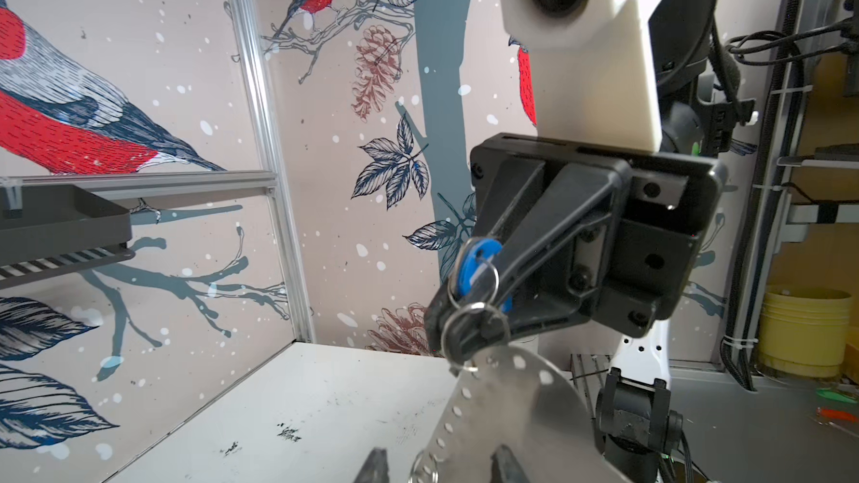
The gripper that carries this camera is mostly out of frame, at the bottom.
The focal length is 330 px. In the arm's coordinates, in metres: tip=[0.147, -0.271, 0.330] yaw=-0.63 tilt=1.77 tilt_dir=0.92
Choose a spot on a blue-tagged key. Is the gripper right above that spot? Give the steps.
Blue-tagged key: at (472, 271)
Where the gripper would land: below the image
Error right in the image ≈ 0.018 m
Error up in the image ≈ 0.030 m
Image right, in the arm's axes = (cos(yaw), sin(yaw)) = (cos(-0.63), sin(-0.63)) = (0.808, -0.589)
Image up, in the arm's axes = (-sin(yaw), cos(yaw)) = (0.589, 0.808)
Move = error right × image right + error up × image up = 0.018 × (0.808, -0.589) + 0.030 × (0.589, 0.808) = (0.032, 0.014) m
Goal = tip + move = (0.147, -0.271) + (0.032, 0.014) = (0.179, -0.257) m
Distance to move = √(0.032² + 0.014²) = 0.035 m
Lined up (within 0.02 m)? 0.035 ≥ 0.02, so no
